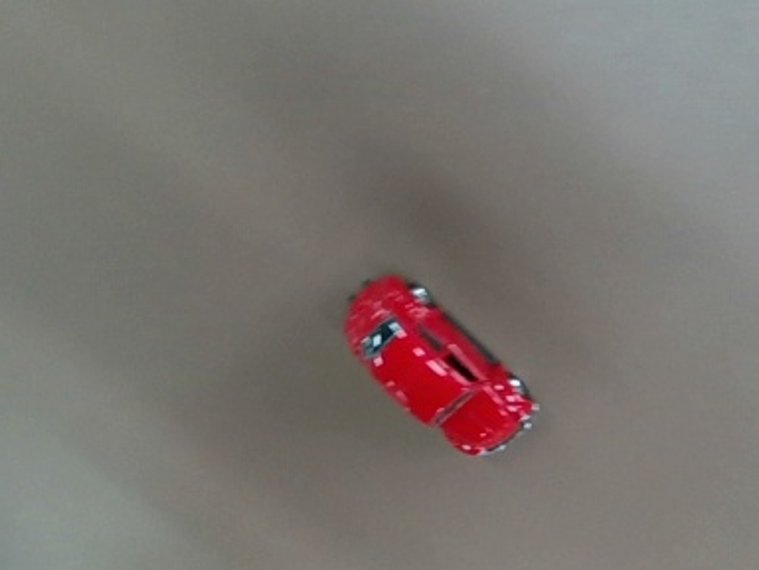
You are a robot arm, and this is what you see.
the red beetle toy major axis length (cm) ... 8.7
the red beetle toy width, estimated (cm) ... 3.9
